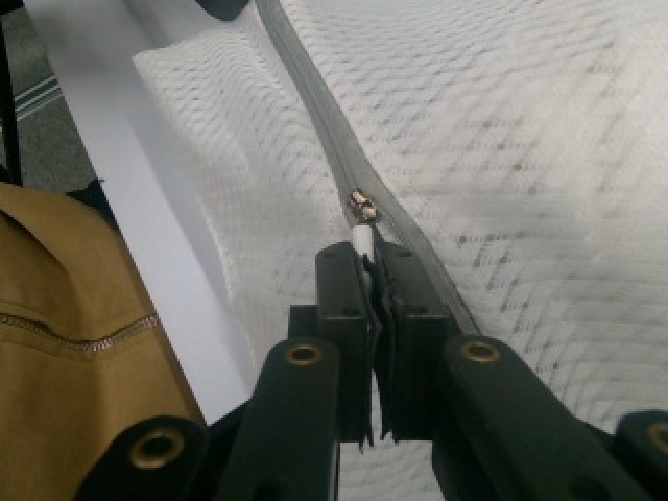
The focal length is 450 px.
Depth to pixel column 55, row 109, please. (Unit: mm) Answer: 1217 mm or so.
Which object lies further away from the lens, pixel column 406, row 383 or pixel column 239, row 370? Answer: The more distant is pixel column 239, row 370.
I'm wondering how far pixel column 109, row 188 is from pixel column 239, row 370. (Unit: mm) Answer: It's about 127 mm.
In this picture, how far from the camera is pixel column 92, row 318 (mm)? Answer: 264 mm from the camera.
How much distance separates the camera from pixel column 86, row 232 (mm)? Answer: Pixel column 86, row 232 sits about 270 mm away.
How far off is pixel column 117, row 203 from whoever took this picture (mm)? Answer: That's 240 mm.
